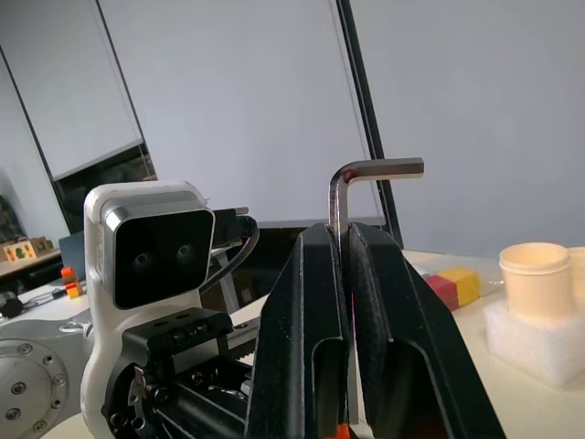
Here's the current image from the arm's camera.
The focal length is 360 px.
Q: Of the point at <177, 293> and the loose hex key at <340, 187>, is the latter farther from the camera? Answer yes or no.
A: no
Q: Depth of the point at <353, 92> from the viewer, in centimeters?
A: 94.6
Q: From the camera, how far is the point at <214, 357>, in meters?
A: 0.150
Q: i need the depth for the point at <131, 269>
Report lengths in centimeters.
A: 13.6
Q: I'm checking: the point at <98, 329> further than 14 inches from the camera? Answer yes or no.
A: no
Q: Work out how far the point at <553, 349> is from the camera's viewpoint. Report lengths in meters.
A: 0.312
